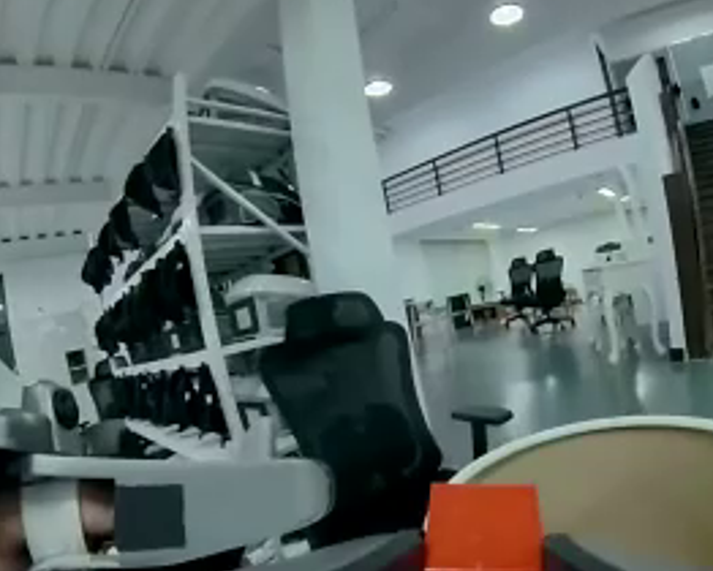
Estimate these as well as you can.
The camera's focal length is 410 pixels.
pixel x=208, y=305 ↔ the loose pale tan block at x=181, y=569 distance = Not in the image
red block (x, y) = x=488, y=558
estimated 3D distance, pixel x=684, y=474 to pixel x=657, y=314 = 2.75 metres
